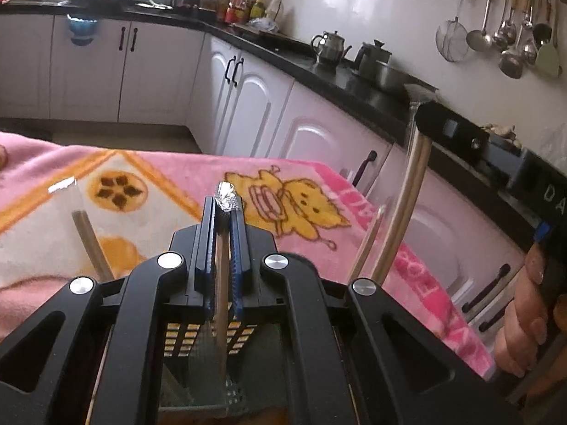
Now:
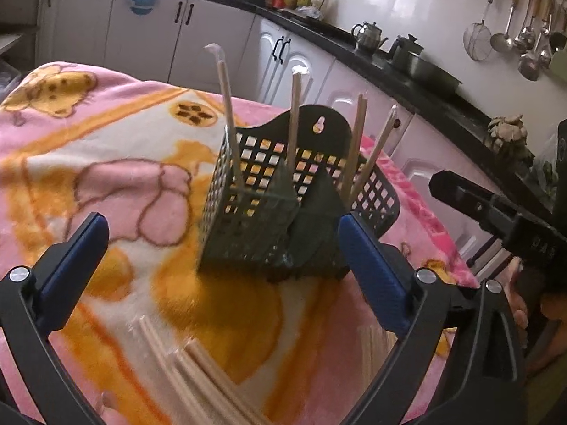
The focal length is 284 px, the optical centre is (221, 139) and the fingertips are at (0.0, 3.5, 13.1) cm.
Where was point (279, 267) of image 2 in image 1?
[226, 417]
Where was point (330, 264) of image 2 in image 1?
[289, 400]
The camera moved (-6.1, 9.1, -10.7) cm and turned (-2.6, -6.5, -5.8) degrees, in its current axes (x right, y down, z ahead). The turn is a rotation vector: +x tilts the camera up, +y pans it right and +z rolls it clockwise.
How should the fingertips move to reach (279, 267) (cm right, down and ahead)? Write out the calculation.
Match in image 1: (226, 417)
Lens distortion: too large to triangulate
Depth ≈ 26.4 cm
Right of the camera ≈ 5.9 cm
Down from the camera ≈ 13.0 cm
Offset = (right, down, depth) - fingertips = (5.9, 13.0, 26.4) - (0.0, 3.5, 13.1) = (5.9, 9.5, 13.3) cm
Between the fingers? no
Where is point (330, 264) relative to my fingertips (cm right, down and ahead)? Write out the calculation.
Match in image 1: (289, 400)
Lens distortion: too large to triangulate
Depth ≈ 27.0 cm
Right of the camera ≈ 11.8 cm
Down from the camera ≈ 13.6 cm
Offset = (right, down, depth) - fingertips = (11.8, 13.6, 27.0) - (0.0, 3.5, 13.1) = (11.8, 10.1, 13.9) cm
Between the fingers? no
